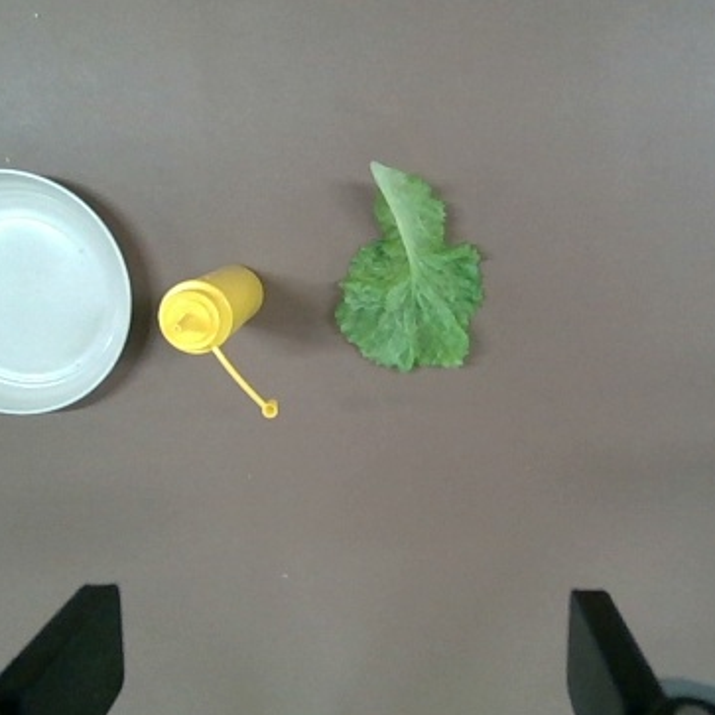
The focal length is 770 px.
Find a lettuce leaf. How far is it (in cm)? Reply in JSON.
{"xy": [410, 282], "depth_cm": 60.1}
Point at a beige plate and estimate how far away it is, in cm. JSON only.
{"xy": [8, 290], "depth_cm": 62.8}
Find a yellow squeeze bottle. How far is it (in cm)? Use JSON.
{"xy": [209, 312], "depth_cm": 48.1}
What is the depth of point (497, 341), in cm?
63.1
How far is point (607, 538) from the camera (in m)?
0.661
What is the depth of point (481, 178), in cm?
60.7
